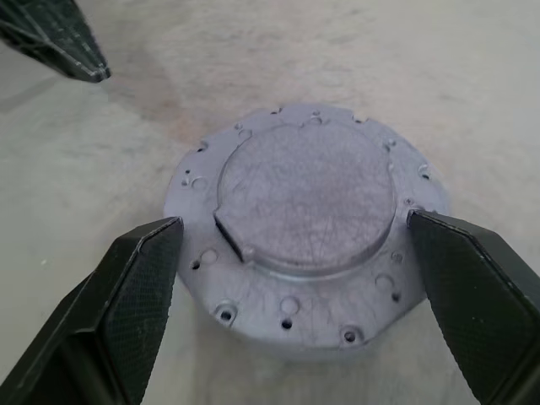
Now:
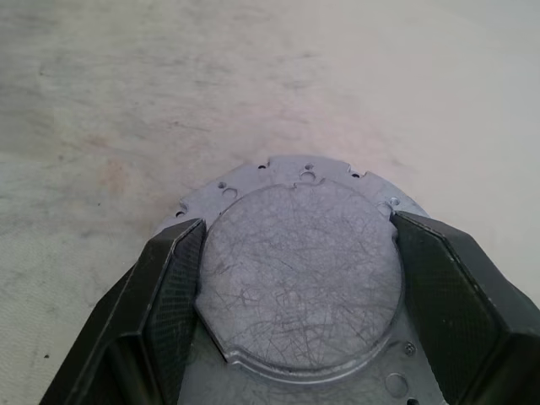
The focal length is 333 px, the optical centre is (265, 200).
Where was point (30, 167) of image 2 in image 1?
[122, 125]
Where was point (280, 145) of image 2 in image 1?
[323, 92]
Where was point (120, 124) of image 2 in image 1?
[186, 89]
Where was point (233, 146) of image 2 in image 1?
[279, 96]
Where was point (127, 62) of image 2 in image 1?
[193, 43]
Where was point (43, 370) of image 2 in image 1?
hidden
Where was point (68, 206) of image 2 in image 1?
[147, 149]
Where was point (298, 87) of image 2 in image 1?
[344, 41]
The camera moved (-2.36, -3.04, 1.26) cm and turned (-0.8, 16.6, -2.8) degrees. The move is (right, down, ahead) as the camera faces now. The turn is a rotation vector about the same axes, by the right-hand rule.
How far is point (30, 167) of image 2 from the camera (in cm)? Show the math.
Match in image 1: (122, 125)
Lens distortion: small
Without the rotation = (122, 125) rotated by (0.8, -16.6, 2.8) degrees = (-9, 94)
Parallax in y = 94 - 167 = -73 px
Pixels from centre = 94 - 200 = -106 px
Depth = (focal length · move down - pixels from centre · move ahead) / parallax = (333 · (-3.04) - (-106) · 1.26) / (-73) = (-1012.32 - (-133.56)) / (-73) = -878.76 / (-73) = 12.0 cm
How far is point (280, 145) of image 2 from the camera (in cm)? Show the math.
Match in image 1: (323, 92)
Lens distortion: small
Without the rotation = (323, 92) rotated by (0.8, -16.6, 2.8) degrees = (231, 89)
Parallax in y = 89 - 145 = -56 px
Pixels from centre = 89 - 200 = -111 px
Depth = (focal length · move down - pixels from centre · move ahead) / parallax = (333 · (-3.04) - (-111) · 1.26) / (-56) = (-1012.32 - (-139.86)) / (-56) = -872.46 / (-56) = 15.6 cm
